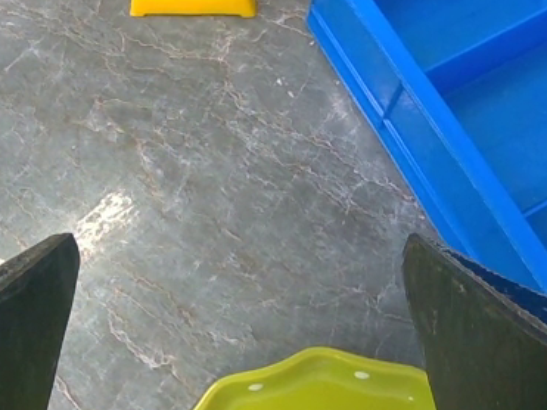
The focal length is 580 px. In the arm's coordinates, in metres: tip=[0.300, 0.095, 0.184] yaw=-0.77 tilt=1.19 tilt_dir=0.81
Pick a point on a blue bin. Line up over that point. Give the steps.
Blue bin: pixel (471, 22)
Spot straight below the gripper: (248, 311)
Offset right in the picture ≈ 0.138 m
Offset up in the picture ≈ 0.172 m
Picture right, in the arm's axes = (cos(yaw), sin(yaw)) = (cos(-0.77), sin(-0.77)) = (0.718, -0.696)
Picture up, in the arm's axes = (-sin(yaw), cos(yaw)) = (0.696, 0.718)
Move = offset right · picture right + offset up · picture up = 0.138 · (0.718, -0.696) + 0.172 · (0.696, 0.718) = (0.219, 0.027) m
Goal = tip + move = (0.300, 0.095) + (0.219, 0.027) = (0.519, 0.122) m
Length of the move = √(0.219² + 0.027²) = 0.221 m
Already lined up (within 0.02 m)? 0.221 ≥ 0.02, so no
